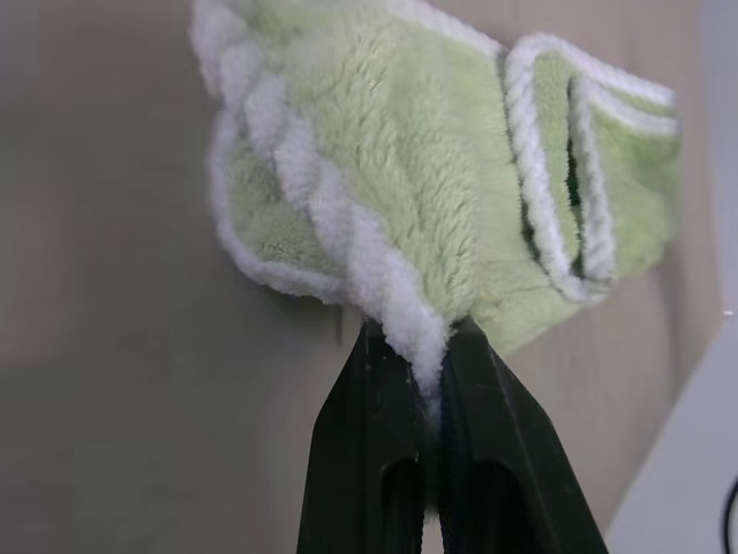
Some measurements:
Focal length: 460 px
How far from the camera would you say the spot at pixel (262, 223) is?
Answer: 9.2 cm
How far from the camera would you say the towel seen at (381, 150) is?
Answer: 7.7 cm
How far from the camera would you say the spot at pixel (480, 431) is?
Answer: 6.2 cm
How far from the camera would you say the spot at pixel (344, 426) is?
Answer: 6.3 cm
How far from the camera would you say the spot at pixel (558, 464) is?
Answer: 6.1 cm
